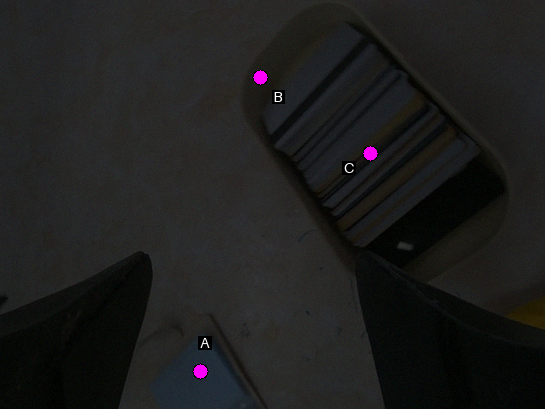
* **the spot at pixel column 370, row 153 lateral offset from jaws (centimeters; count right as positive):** 7
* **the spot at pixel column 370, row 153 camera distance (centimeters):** 23
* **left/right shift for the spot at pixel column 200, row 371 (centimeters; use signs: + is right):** -5
